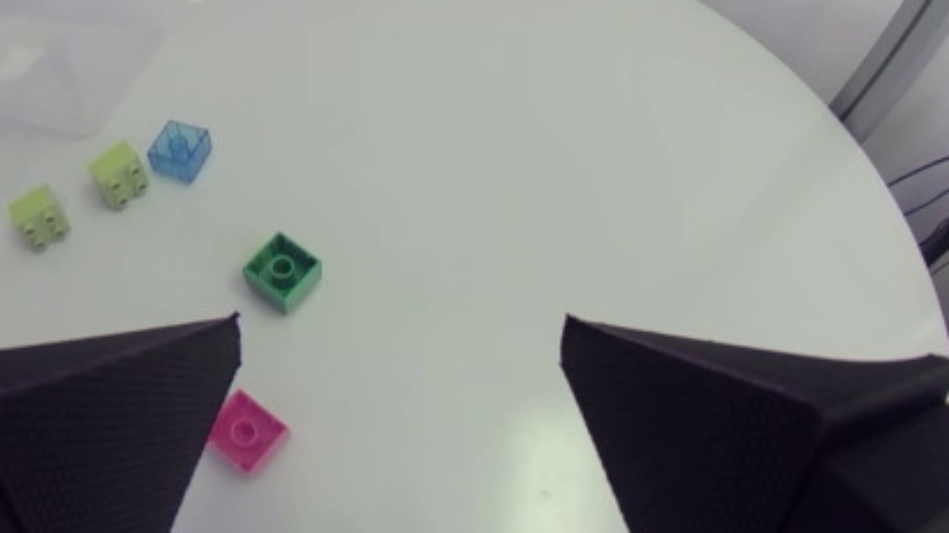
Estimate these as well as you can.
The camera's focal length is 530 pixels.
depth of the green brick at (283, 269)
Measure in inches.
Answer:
The camera is 11.3 inches from the green brick at (283, 269).
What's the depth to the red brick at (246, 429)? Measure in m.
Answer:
Approximately 0.230 meters.
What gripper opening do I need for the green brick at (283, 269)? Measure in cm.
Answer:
roughly 3.8 centimeters
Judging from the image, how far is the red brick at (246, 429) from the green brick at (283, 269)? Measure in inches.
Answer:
Estimated: 3.7 inches.
